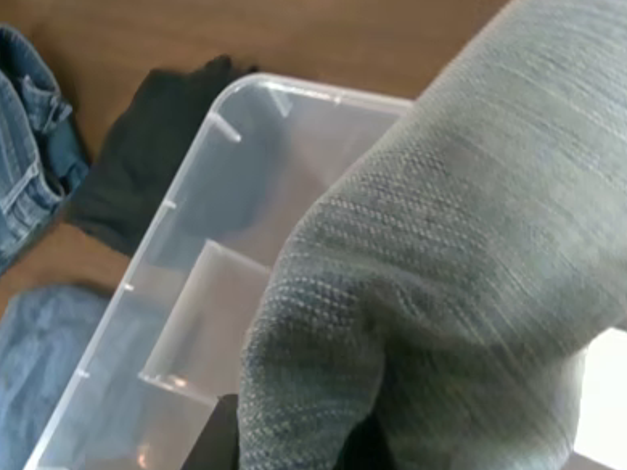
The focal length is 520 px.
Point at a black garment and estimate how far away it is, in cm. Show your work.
Position in the image: (116, 198)
Edges: (93, 235), (200, 69)
Size in pixels = sqrt((200 - 93)**2 + (235 - 69)**2) = 197 px
Real size ~ 18.5 cm
Distance = focal length * real size / size in pixels = 520 * 18.5 / 197 = 48.8 cm
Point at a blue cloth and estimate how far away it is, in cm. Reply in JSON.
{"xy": [2, 411], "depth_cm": 40.4}
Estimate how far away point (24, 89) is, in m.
0.534
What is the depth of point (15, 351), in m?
0.428
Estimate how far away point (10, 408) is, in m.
0.403
